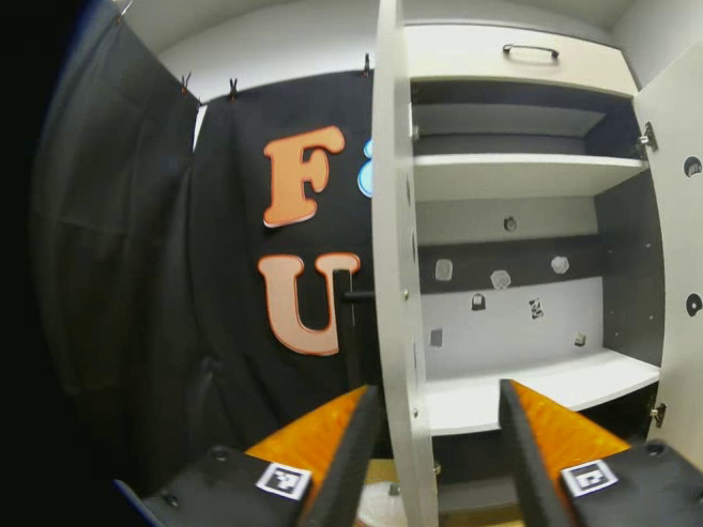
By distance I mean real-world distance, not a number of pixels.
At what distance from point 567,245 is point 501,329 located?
23.6cm

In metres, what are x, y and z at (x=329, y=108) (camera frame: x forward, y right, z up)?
(1.066, -0.103, 0.596)

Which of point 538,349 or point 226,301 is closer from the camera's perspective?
point 538,349

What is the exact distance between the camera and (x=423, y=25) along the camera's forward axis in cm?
42.0

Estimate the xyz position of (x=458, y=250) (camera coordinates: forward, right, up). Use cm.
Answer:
(61.8, 20.0, 2.6)

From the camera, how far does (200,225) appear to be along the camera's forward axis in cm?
111.5

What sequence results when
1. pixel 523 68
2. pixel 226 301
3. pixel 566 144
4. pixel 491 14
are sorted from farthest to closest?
1. pixel 491 14
2. pixel 226 301
3. pixel 566 144
4. pixel 523 68

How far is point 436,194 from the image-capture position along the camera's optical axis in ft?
1.860

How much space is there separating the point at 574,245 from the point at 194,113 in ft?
5.096

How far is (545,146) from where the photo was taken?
0.567 metres

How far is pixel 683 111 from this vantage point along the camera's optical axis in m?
0.256

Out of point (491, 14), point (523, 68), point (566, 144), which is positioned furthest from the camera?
point (491, 14)

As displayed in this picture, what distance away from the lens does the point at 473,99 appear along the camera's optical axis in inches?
18.24

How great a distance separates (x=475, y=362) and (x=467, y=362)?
0.018 meters

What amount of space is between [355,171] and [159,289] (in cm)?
79.4

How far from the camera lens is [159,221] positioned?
108.6 centimetres

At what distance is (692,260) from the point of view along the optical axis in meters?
0.286

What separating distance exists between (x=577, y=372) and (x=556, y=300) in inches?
7.22

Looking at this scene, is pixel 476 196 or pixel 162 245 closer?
pixel 476 196

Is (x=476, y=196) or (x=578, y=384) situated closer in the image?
(x=578, y=384)

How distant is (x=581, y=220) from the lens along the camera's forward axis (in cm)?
56.0

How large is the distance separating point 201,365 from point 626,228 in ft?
4.182

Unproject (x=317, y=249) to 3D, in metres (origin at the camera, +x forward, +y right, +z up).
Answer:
(1.023, -0.104, 0.046)
